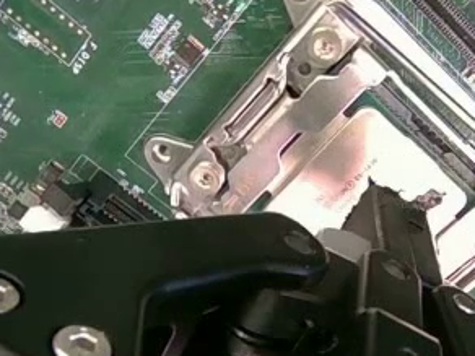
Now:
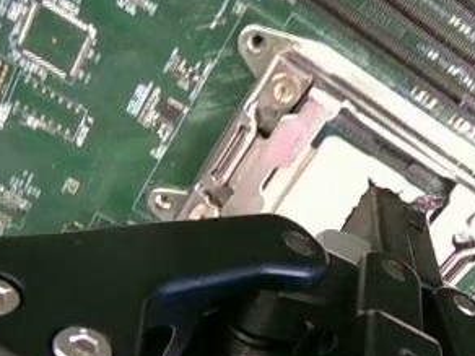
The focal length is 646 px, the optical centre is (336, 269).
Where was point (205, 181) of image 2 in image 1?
[216, 135]
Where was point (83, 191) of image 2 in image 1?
[71, 126]
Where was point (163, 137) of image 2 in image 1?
[175, 78]
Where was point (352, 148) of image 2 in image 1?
[388, 124]
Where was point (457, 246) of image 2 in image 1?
out of view
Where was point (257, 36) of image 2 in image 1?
out of view
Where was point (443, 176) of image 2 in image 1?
out of view
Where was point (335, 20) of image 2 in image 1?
out of view
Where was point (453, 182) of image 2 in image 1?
out of view
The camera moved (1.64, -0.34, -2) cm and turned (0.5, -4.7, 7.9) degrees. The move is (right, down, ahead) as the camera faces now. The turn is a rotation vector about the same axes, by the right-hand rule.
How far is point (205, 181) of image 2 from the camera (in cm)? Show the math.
In image 1: (216, 135)
Lens distortion: small
Without the rotation = (216, 135) rotated by (-0.5, 4.7, -7.9) degrees = (254, 156)
Shift in x = 254 - 205 = 49 px
Pixels from centre = 254 - 336 = -82 px
Depth = (focal length * move right - pixels from centre * move ahead) / shift = (646 * 1.64 - (-82) * (-2)) / 49 = (1059.44 - 164) / 49 = 895.44 / 49 = 18.3 cm
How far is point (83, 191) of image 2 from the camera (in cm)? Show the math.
In image 1: (71, 126)
Lens distortion: small
Without the rotation = (71, 126) rotated by (-0.5, 4.7, -7.9) degrees = (115, 169)
Shift in x = 115 - 83 = 32 px
Pixels from centre = 115 - 336 = -221 px
Depth = (focal length * move right - pixels from centre * move ahead) / shift = (646 * 1.64 - (-221) * (-2)) / 32 = (1059.44 - 442) / 32 = 617.44 / 32 = 19.3 cm
